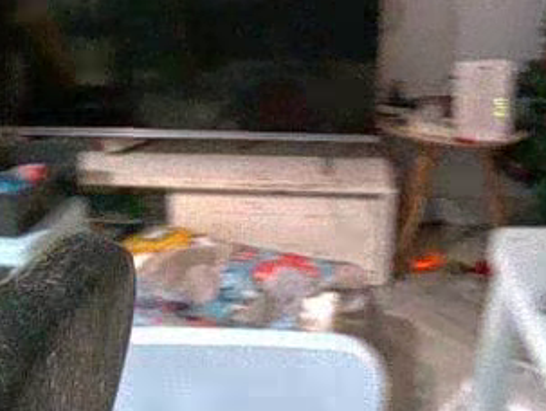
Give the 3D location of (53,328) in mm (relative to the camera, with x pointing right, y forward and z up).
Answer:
(-22, 74, -12)

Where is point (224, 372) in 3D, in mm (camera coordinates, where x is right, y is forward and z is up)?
(-35, 538, -122)

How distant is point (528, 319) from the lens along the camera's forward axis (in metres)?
0.90

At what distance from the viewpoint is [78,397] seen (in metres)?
0.08

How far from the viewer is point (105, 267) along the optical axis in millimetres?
85

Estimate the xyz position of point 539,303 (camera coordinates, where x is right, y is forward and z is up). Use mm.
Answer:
(338, 911, -124)

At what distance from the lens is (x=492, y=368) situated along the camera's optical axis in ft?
3.68

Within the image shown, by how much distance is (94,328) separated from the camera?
83 millimetres

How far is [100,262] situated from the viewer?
0.09m

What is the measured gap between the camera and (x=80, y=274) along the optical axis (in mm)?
81

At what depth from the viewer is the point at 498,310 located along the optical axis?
3.573ft

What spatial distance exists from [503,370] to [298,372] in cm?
68.1

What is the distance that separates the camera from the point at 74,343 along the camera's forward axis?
0.08 m
